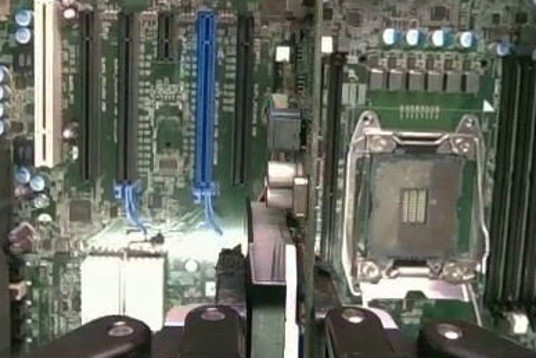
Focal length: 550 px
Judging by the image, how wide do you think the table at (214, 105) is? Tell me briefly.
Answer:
I can't tell, because I don't see any table.
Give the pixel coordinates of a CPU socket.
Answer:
(414, 207)
